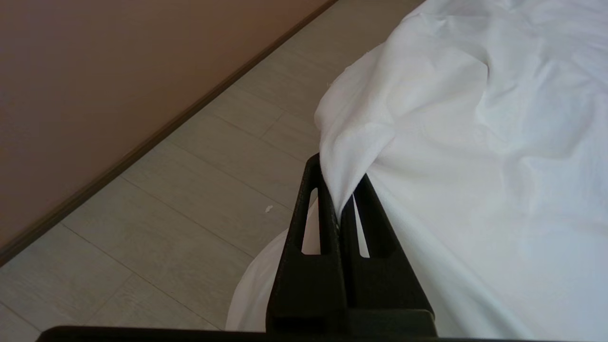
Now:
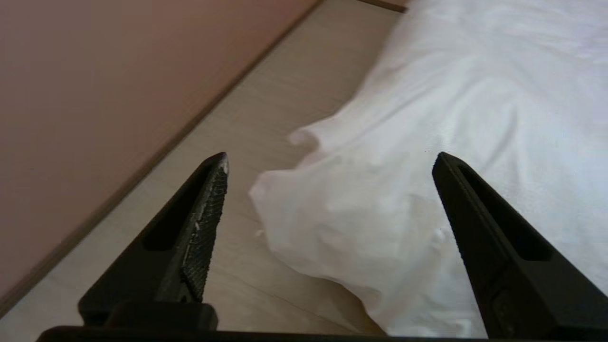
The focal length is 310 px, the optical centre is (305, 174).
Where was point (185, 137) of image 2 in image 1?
[207, 105]
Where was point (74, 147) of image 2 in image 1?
[100, 97]
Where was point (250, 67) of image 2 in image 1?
[280, 44]
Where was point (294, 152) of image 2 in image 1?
[314, 135]
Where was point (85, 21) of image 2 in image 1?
out of view
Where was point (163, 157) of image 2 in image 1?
[184, 122]
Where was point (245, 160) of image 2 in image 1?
[264, 137]
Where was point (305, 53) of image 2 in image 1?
[337, 38]
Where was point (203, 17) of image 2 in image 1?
out of view
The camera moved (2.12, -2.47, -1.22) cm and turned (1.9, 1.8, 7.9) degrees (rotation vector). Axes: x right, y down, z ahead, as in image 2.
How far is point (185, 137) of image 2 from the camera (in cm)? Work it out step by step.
In image 1: (207, 105)
Lens distortion: small
Corrected for the turn = (207, 105) rotated by (-1.9, -1.8, -7.9) degrees = (189, 130)
Disparity in y = 130 − 137 = -7 px, too small to triangulate
Depth by eye ≈ 120.3 cm
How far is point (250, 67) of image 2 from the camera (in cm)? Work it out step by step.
In image 1: (280, 44)
Lens distortion: small
Corrected for the turn = (280, 44) rotated by (-1.9, -1.8, -7.9) degrees = (254, 61)
Disparity in y = 61 − 67 = -6 px, too small to triangulate
Depth by eye ≈ 152.6 cm
